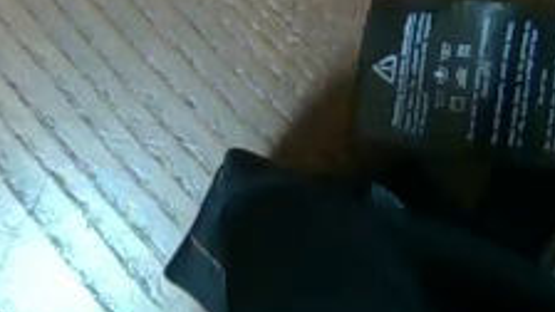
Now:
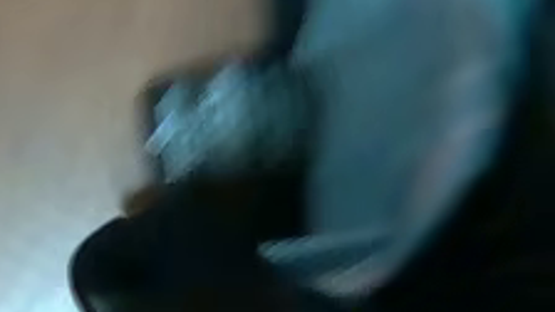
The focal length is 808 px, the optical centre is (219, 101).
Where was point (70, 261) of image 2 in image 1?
[217, 189]
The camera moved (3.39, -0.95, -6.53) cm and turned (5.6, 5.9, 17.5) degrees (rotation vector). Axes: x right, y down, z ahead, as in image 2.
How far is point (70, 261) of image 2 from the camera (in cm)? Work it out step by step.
Match in image 1: (217, 189)
Lens distortion: small
Without the rotation = (217, 189) rotated by (-5.6, -5.9, -17.5) degrees = (173, 279)
Disparity in x = 173 - 70 = 103 px
Pixels from centre = 173 - 219 = -46 px
Depth = (focal length * move right - pixels from centre * move ahead) / disparity = (808 * 3.39 - (-46) * (-6.53)) / 103 = (2739.12 - 300.38) / 103 = 2438.74 / 103 = 23.7 cm
